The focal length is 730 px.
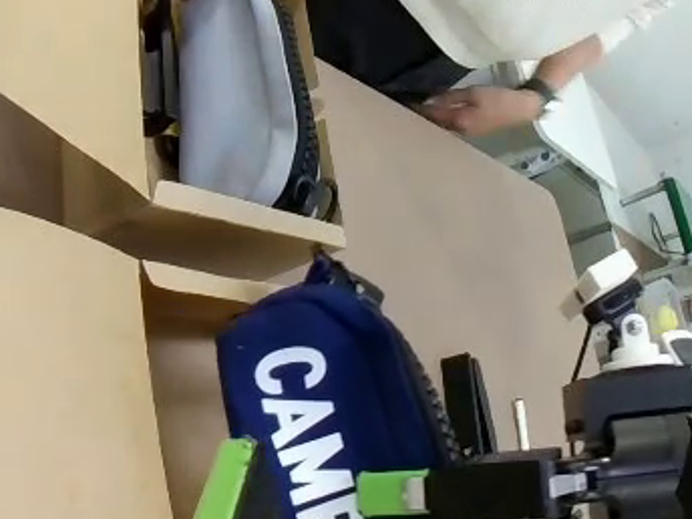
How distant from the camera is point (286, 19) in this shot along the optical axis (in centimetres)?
55.1

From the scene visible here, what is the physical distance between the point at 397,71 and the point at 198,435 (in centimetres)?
59.5

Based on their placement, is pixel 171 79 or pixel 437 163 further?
pixel 437 163

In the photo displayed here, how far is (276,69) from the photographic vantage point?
0.509 meters

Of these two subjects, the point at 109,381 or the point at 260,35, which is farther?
the point at 260,35

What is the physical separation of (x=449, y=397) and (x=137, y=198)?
45.0 cm

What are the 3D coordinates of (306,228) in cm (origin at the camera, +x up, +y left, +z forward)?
(2.0, 2.6, 47.7)

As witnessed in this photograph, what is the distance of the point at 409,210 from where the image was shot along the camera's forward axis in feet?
2.646

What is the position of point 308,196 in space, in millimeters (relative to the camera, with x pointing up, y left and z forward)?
(44, 26, 510)

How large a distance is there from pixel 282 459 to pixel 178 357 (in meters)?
0.148

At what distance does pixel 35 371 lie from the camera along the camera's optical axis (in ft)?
0.893

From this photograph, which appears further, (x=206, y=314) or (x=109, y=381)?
(x=206, y=314)

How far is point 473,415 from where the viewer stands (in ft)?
2.384

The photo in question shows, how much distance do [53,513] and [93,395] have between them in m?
0.061

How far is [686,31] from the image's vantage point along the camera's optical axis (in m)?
2.576

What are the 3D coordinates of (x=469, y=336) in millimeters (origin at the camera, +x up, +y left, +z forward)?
(-89, -141, 826)

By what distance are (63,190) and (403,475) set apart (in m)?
0.268

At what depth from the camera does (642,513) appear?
32.6 cm

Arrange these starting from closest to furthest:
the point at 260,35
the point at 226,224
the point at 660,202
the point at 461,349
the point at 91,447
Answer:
the point at 91,447 → the point at 226,224 → the point at 260,35 → the point at 461,349 → the point at 660,202

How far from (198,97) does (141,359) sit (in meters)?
0.223

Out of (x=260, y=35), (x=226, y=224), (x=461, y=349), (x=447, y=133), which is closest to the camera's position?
(x=226, y=224)

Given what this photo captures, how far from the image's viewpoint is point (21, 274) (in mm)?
281

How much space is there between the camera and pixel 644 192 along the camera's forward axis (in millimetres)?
2026
